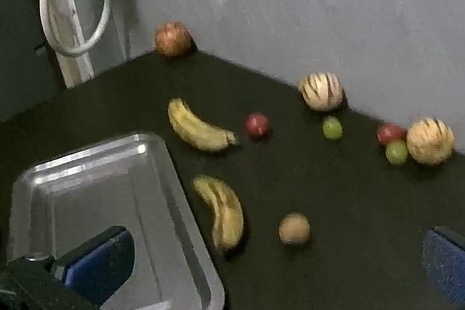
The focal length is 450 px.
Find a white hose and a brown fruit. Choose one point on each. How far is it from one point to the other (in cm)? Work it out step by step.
White hose: at (55, 43), depth ~ 79.8 cm
Brown fruit: at (171, 40), depth ~ 75.1 cm
Difference across the image ~ 25.7 cm
Depth difference = 79.8 - 75.1 = 4.7 cm
Total distance = sqrt(difference across the image**2 + depth difference**2) = sqrt(25.7**2 + 4.7**2) = 26.1 cm
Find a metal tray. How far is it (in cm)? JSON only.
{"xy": [121, 181], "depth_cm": 50.6}
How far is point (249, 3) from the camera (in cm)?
65.6
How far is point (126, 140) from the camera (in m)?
0.552
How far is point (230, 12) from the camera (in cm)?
69.8
